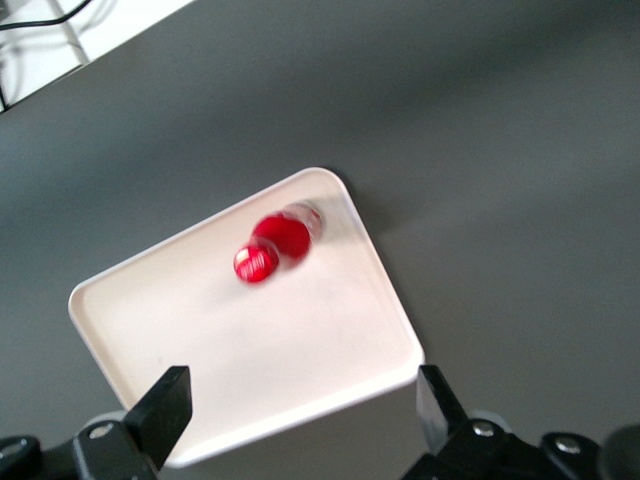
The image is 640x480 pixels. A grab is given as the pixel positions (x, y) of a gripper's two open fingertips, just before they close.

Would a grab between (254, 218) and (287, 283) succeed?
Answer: Yes

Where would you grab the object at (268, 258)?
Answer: [[244, 225], [296, 272]]

